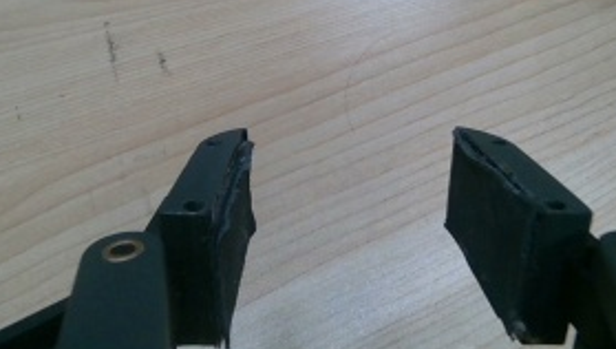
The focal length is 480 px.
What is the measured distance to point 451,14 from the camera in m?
0.222

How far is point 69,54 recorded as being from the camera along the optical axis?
21.6cm

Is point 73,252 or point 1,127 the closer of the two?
point 73,252

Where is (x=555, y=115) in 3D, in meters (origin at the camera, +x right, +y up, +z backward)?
(0.098, 0.023, -0.190)

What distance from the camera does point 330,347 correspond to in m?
0.148

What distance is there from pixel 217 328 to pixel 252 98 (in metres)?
0.133

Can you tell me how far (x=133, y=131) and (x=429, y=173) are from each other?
4.62 inches

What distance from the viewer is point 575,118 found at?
0.619 feet

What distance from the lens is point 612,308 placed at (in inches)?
2.50

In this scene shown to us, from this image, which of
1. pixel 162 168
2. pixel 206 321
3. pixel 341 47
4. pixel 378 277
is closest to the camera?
pixel 206 321

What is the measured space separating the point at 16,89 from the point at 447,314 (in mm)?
197

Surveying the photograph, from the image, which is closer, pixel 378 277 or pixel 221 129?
pixel 378 277

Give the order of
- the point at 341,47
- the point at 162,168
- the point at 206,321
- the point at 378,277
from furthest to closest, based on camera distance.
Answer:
the point at 341,47 → the point at 162,168 → the point at 378,277 → the point at 206,321

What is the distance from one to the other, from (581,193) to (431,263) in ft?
0.203

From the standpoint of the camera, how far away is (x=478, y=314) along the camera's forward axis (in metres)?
0.151

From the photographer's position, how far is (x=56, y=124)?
0.639ft

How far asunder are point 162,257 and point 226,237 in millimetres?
15

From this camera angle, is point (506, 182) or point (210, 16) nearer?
point (506, 182)

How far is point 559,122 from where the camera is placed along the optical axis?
188mm

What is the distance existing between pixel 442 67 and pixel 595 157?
6.8 centimetres

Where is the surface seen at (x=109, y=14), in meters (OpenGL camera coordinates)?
(-0.098, 0.079, -0.229)

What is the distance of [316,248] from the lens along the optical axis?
0.164 meters

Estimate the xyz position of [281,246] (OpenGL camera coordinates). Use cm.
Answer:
(-0.9, -2.4, -16.5)
